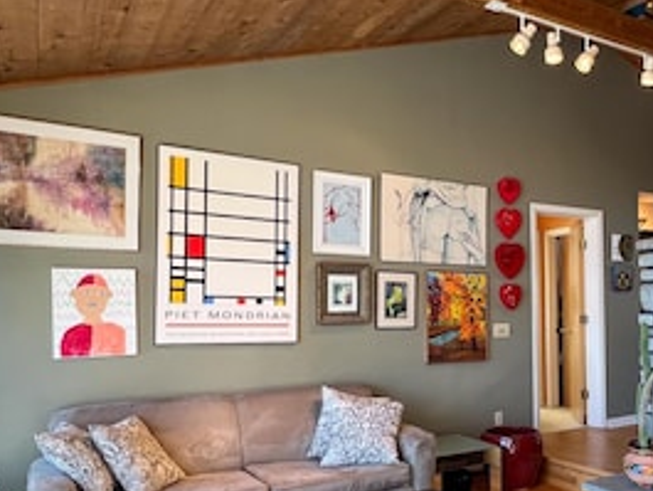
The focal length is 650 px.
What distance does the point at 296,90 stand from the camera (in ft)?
15.3

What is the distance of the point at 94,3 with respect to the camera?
3227 mm

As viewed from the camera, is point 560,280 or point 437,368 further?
point 560,280

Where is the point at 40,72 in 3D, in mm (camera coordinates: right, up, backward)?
(-1373, 864, -3994)

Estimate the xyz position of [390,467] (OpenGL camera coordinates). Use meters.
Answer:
(0.40, -1.30, -3.74)

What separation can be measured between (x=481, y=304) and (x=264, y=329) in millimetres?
1752

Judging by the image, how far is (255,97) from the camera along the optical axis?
4567 mm

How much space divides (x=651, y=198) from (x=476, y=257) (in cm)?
234

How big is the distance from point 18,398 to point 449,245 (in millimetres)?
2885

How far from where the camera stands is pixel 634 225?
228 inches

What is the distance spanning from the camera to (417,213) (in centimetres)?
495

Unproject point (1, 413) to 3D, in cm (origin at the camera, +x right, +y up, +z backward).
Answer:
(-161, -91, -393)

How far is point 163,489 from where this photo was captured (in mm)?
3509

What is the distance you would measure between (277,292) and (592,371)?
3061 millimetres

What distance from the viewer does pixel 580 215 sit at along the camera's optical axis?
5647 mm

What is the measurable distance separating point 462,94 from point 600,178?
1616 mm

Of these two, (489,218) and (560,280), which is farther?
(560,280)

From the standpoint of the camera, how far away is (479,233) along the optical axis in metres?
5.15

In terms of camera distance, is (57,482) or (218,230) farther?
(218,230)

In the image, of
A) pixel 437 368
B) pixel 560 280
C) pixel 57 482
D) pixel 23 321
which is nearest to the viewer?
pixel 57 482

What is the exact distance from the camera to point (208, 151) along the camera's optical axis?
442 centimetres

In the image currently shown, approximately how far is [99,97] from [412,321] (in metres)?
2.41

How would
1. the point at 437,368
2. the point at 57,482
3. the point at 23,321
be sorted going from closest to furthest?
the point at 57,482
the point at 23,321
the point at 437,368
